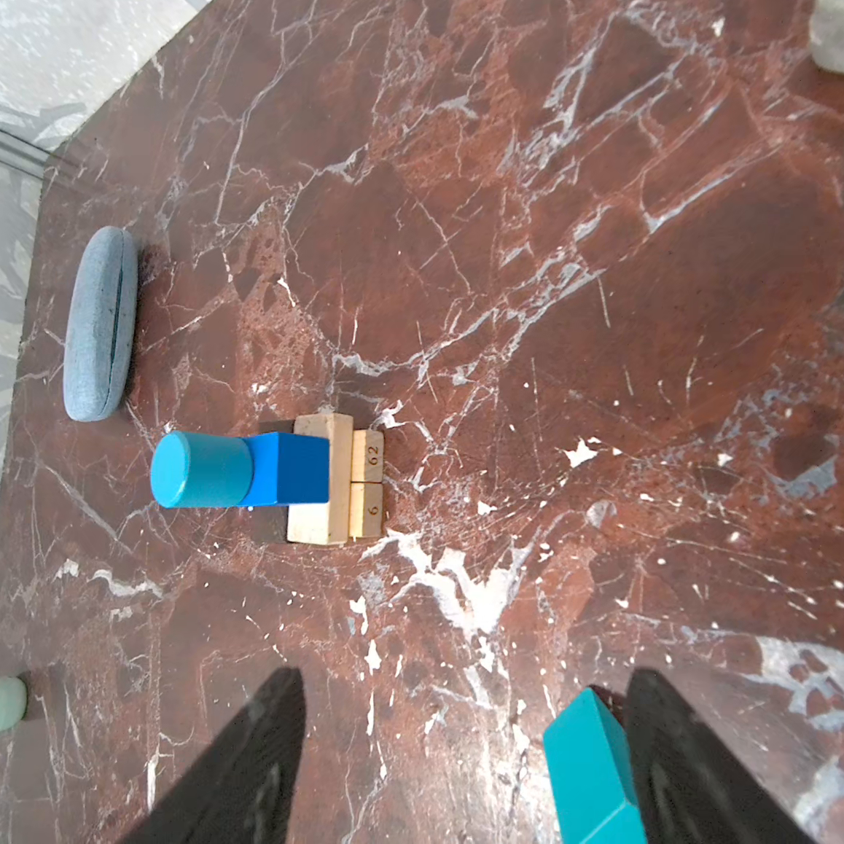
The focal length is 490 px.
The real-world distance between the teal wooden block @ (586,742) and the blue cylinder @ (202,466) is approximately 6.9 inches.
The true width of the blue cylinder is 1.1 inches.
